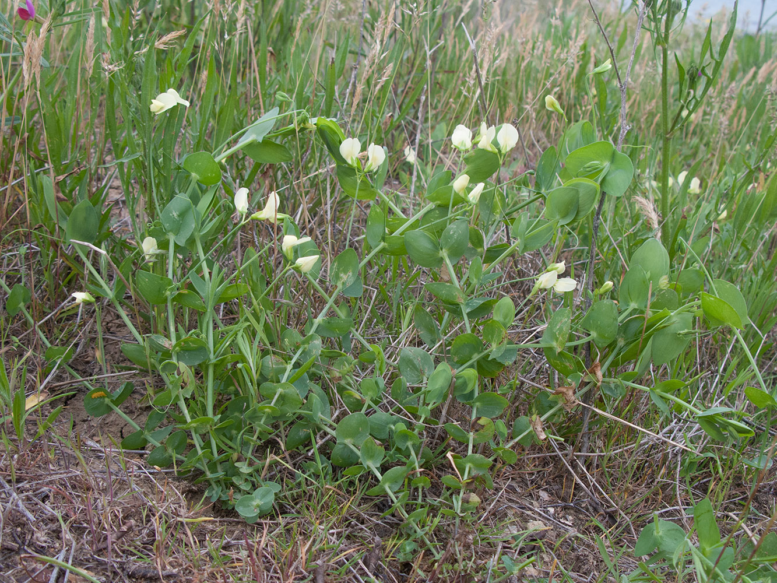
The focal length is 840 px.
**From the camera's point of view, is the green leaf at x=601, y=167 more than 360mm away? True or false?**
True

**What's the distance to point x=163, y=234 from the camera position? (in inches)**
19.2in

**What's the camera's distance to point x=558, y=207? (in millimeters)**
490mm

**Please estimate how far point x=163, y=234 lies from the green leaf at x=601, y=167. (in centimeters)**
26.1cm

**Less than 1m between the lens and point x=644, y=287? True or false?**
True

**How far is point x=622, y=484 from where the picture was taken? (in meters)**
0.539m

